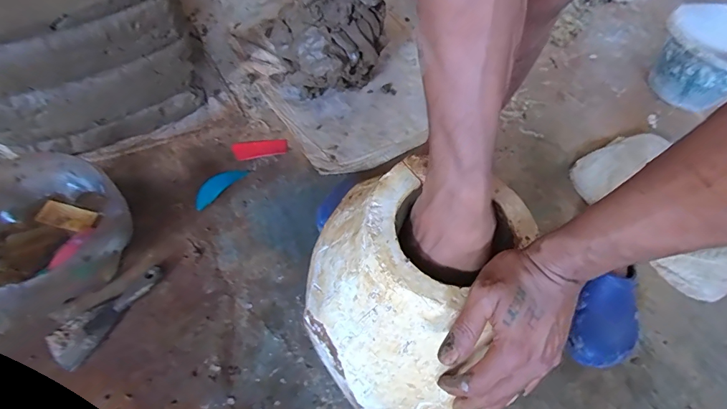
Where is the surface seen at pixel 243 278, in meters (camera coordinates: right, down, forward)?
(-0.205, 0.126, 0.703)

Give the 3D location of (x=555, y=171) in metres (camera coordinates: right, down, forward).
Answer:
(0.410, -0.070, 0.880)

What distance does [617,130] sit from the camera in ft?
3.097

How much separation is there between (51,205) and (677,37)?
1322mm

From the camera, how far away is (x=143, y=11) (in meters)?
0.682

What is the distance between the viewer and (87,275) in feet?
2.048

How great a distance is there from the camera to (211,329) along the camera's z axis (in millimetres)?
655

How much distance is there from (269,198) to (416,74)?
0.490 metres

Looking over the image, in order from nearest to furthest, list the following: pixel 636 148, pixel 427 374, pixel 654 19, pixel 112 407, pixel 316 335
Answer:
pixel 427 374, pixel 316 335, pixel 112 407, pixel 636 148, pixel 654 19

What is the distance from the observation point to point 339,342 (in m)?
0.402

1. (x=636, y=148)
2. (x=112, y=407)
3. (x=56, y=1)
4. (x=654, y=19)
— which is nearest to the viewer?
(x=112, y=407)

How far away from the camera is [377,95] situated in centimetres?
97.4

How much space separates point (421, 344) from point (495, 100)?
219 mm

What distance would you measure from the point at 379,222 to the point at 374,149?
50.3 centimetres

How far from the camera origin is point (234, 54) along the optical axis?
1.017 metres

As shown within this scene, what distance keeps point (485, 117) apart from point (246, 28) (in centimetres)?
94.2

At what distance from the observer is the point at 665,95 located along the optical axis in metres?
1.008

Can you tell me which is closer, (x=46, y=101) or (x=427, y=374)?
(x=427, y=374)

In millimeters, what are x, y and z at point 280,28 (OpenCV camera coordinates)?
(-192, -409, 956)

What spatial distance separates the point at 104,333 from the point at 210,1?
0.906 metres

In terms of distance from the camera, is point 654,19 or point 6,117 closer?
point 6,117

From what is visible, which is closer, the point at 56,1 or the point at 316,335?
the point at 316,335

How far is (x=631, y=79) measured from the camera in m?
1.070
